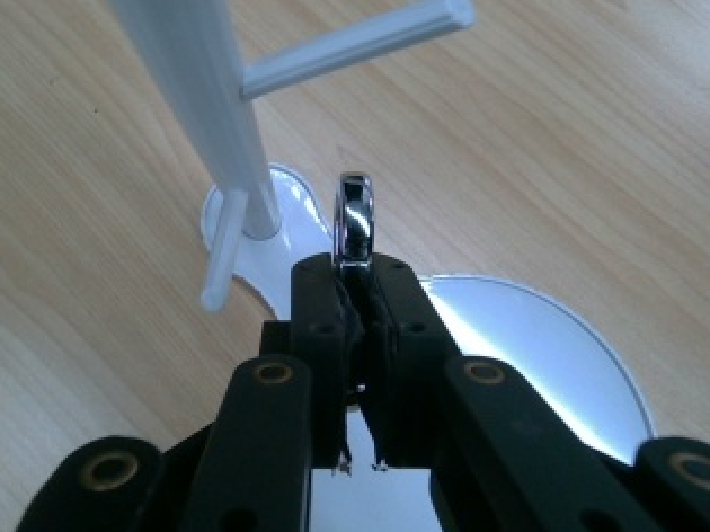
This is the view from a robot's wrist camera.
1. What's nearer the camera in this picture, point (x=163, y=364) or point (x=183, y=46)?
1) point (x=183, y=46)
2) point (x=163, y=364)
1) point (x=183, y=46)
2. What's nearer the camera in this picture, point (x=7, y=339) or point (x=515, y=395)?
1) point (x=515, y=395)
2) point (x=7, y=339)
1) point (x=515, y=395)
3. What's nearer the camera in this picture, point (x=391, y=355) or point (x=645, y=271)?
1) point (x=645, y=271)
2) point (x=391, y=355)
2) point (x=391, y=355)
